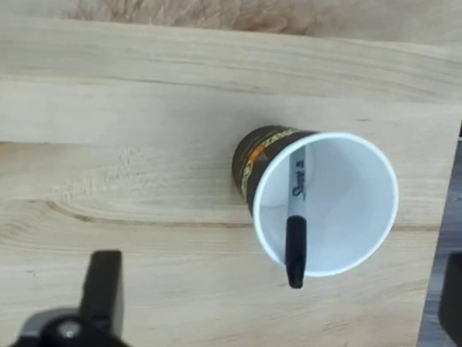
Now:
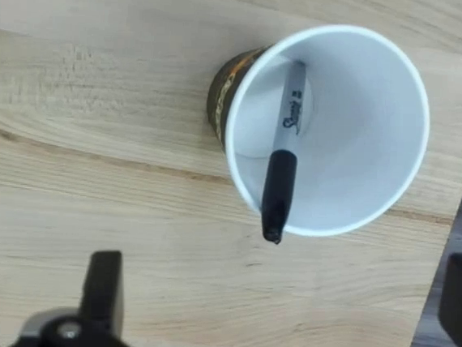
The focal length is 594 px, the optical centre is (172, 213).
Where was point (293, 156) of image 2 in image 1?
[303, 219]
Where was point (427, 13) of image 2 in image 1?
[394, 75]
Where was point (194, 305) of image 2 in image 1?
[241, 322]
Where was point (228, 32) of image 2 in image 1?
[241, 115]
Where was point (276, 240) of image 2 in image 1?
[299, 286]
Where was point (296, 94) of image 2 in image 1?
[299, 165]
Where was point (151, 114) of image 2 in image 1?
[190, 186]
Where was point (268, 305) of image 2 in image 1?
[300, 314]
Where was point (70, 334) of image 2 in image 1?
on the gripper
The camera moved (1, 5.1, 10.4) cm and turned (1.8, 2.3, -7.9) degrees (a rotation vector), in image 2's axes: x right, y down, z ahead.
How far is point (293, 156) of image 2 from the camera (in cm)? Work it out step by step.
Match in image 1: (303, 219)
Lens distortion: small
Corrected for the turn = (303, 219) rotated by (-1.8, -2.3, 7.9) degrees = (275, 254)
Parallax in y = 254 - 156 = 98 px
Pixels from centre = 254 - 213 = 41 px
Depth = (focal length × move down - pixels from centre × move ahead) / parallax = (594 × 5.1 - 41 × 10.4) / 98 = (3029.4 - 426.4) / 98 = 2603 / 98 = 26.6 cm
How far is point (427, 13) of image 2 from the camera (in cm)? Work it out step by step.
Match in image 1: (394, 75)
Lens distortion: small
Corrected for the turn = (394, 75) rotated by (-1.8, -2.3, 7.9) degrees = (381, 126)
Parallax in y = 126 - 13 = 113 px
Pixels from centre = 126 - 213 = -87 px
Depth = (focal length × move down - pixels from centre × move ahead) / parallax = (594 × 5.1 - (-87) × 10.4) / 113 = (3029.4 - (-904.8)) / 113 = 3934.2 / 113 = 34.8 cm
